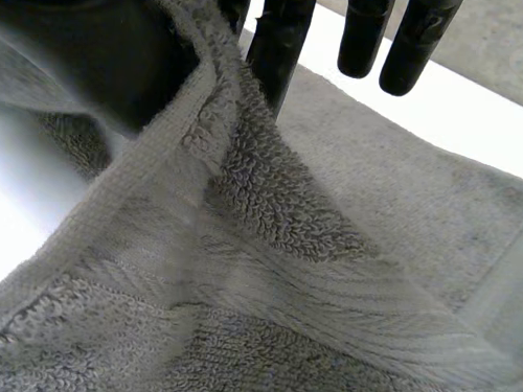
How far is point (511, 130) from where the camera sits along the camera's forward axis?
1.718 ft

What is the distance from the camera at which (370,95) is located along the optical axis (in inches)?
20.59

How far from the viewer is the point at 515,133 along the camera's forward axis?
52.2 cm

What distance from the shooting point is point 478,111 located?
541 millimetres

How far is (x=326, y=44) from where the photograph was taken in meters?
0.598

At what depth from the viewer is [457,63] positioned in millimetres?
612
